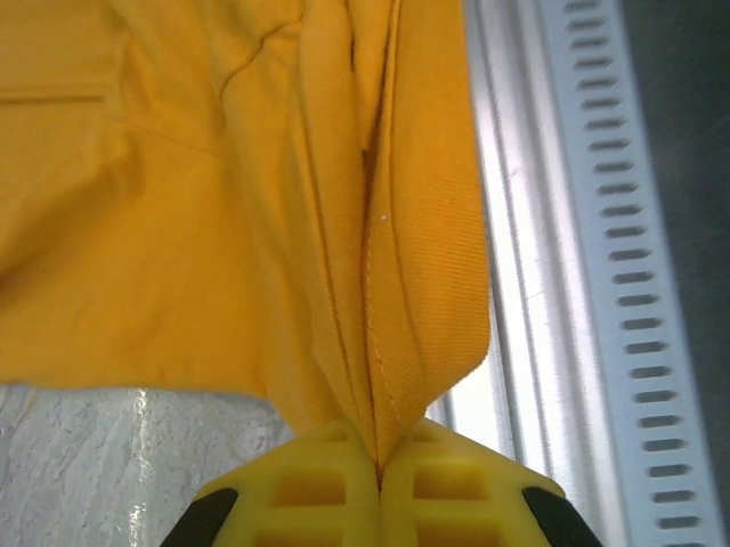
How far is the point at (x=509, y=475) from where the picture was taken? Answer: 65 mm
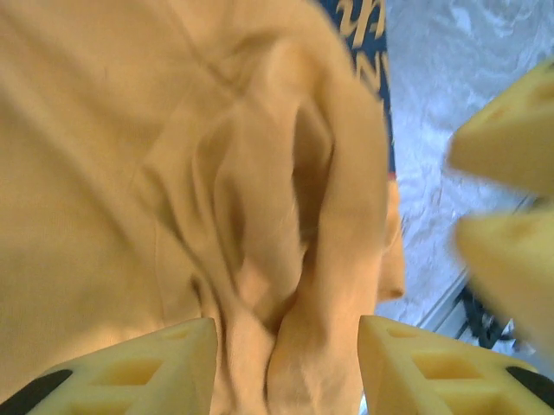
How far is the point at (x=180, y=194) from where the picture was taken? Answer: 127 mm
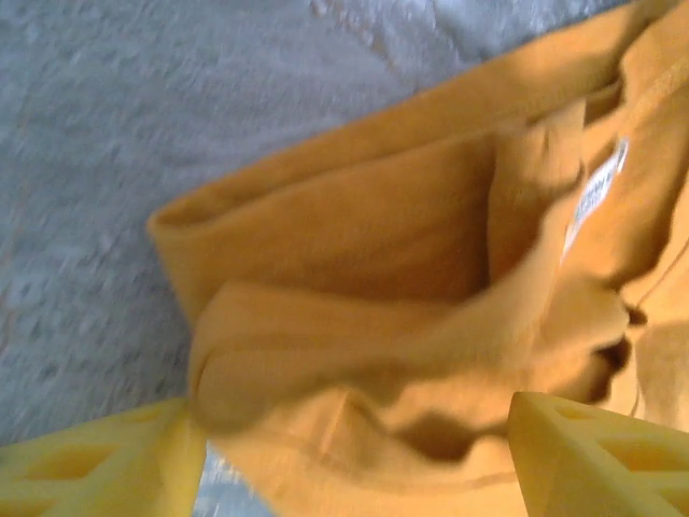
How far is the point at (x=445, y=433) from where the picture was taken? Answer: 99 mm
